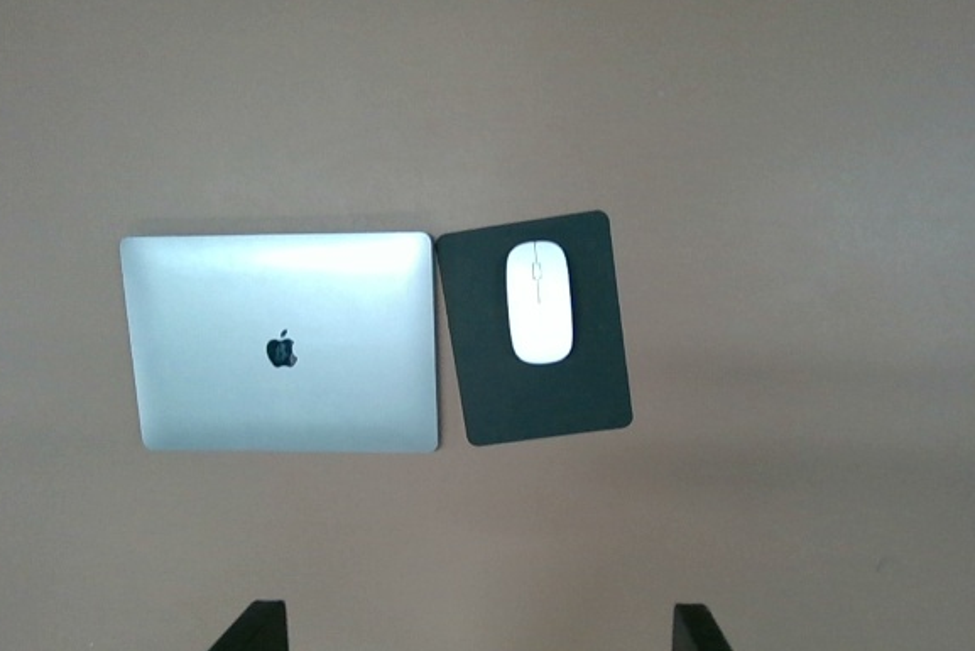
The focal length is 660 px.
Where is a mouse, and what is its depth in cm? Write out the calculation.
Position in the image: (539, 301)
Edges: (534, 240), (544, 363)
Apparent span = √((544 - 534)² + (363 - 240)²) = 123 px
Real span ≈ 11.4 cm
Distance = focal length · real span / apparent span = 660 · 11.4 / 123 = 61.2 cm
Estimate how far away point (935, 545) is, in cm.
65.0
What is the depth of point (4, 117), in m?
0.615
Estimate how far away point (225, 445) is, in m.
0.659
